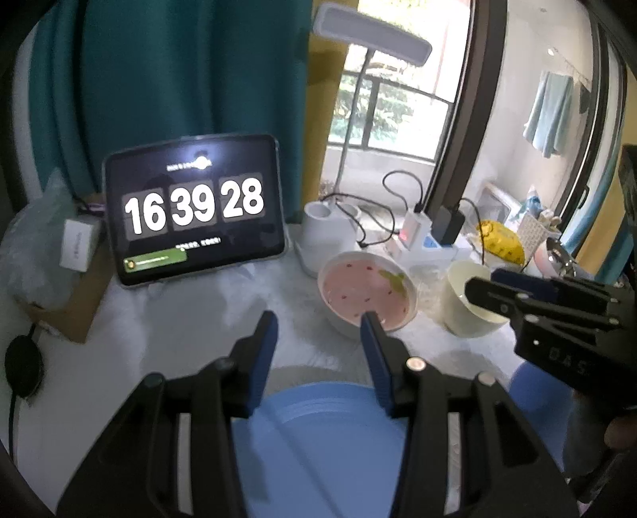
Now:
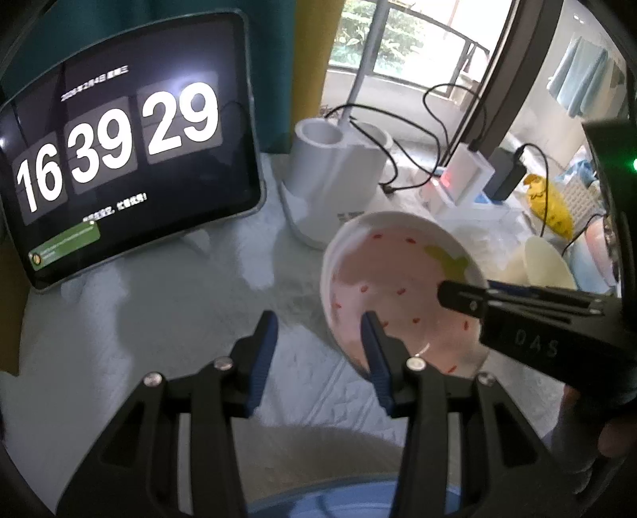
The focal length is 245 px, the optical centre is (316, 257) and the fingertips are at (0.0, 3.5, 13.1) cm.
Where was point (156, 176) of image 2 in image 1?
[227, 229]
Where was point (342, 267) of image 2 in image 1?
[329, 283]
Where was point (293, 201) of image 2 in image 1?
[302, 251]
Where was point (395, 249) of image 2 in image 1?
[360, 273]
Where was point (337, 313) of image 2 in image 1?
[329, 307]
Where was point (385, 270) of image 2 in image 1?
[356, 286]
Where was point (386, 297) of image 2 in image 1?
[358, 303]
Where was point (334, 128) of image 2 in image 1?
[326, 208]
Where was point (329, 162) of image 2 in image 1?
[323, 228]
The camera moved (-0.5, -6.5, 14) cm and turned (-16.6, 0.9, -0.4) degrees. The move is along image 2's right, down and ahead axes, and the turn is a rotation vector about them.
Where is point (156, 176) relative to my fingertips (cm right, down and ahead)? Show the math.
Match in image 1: (227, 229)
Lens distortion: too large to triangulate
Estimated depth ≈ 14.5 cm
Right of the camera ≈ -11.8 cm
Down from the camera ≈ -6.0 cm
From the fingertips = (right, down, depth) − fingertips = (-11.8, -6.0, 14.5) − (0.0, 3.5, 13.1) = (-11.8, -9.5, 1.4) cm
Between the fingers? no
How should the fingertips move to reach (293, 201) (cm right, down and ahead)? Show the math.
Match in image 1: (302, 251)
Lens distortion: too large to triangulate
Estimated depth ≈ 21.5 cm
Right of the camera = (x − centre x) × depth ÷ focal length = (293 − 316) × 21.5 ÷ 245 = -2.0 cm
Down from the camera = (y − centre y) × depth ÷ focal length = (201 − 257) × 21.5 ÷ 245 = -4.9 cm
From the fingertips = (right, down, depth) − fingertips = (-2.0, -4.9, 21.5) − (0.0, 3.5, 13.1) = (-2.0, -8.4, 8.4) cm
Between the fingers? no
